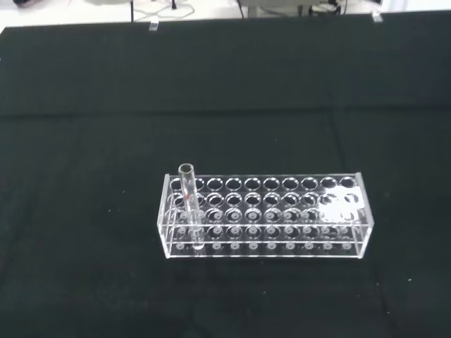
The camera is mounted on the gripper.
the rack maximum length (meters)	0.247
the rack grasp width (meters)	0.103
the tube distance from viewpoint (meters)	0.492
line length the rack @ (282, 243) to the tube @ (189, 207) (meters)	0.143
